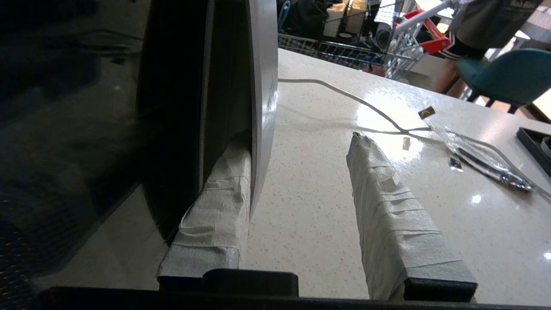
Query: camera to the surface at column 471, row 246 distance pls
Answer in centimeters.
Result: 34.6 centimeters.
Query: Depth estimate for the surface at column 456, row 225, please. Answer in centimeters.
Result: 36.8 centimeters.
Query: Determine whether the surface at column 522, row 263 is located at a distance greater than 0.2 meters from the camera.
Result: Yes.
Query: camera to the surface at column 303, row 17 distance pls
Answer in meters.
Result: 0.998 meters.
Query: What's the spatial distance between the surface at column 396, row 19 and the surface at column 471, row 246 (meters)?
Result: 0.880 meters.
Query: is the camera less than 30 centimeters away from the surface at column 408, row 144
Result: No.
